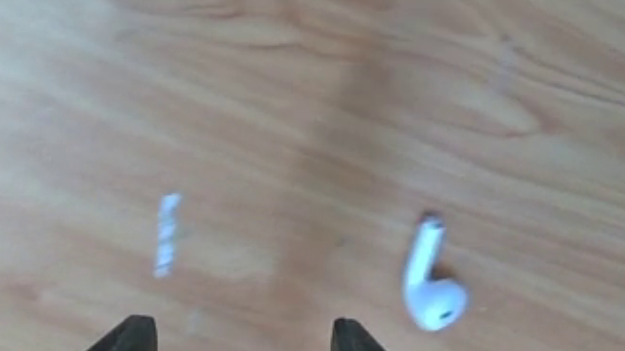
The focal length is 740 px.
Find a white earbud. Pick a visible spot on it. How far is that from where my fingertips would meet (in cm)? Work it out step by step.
Where the fingertips would meet: pixel (241, 339), depth ≈ 14.9 cm
White earbud: pixel (437, 302), depth ≈ 21.2 cm
Forward = object depth − fingertip depth = 21.2 − 14.9 = 6.3 cm
Right of the fingertips ≈ 5.3 cm
Down from the fingertips ≈ -0.2 cm
Total distance = √(forward² + right² + down²) = √(6.3² + 5.3² + (-0.2)²) = 8.2 cm
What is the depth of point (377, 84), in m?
0.20
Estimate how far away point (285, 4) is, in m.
0.19
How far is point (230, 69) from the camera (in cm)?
19.4
